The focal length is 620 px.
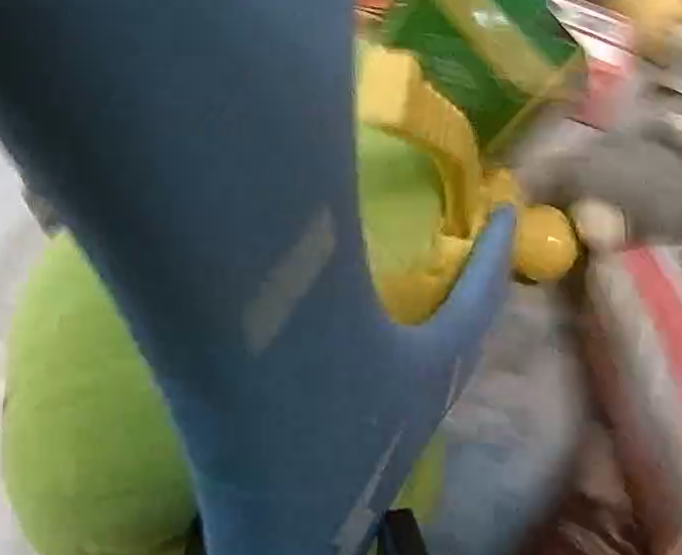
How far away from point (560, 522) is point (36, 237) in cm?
26.4

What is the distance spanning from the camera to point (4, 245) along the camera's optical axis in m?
0.280

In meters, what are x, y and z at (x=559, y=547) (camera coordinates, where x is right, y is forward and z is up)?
(0.071, 0.175, -0.083)

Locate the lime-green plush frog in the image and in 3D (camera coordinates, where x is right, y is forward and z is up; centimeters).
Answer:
(91, 432), at (-5.1, 11.7, -3.1)

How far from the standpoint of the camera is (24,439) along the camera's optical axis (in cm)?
11.9

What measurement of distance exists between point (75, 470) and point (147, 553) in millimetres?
24

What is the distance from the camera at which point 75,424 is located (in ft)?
0.384

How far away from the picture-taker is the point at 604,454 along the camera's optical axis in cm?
19.7

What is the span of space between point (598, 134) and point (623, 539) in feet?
0.581

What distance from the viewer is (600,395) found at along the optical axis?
0.215 meters

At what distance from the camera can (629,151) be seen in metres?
0.245

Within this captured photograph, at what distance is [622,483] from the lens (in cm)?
18.6

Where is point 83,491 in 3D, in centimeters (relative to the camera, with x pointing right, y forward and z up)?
(-5.3, 11.5, -4.3)

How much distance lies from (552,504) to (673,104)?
0.196 m

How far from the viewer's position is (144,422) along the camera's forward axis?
0.117 meters
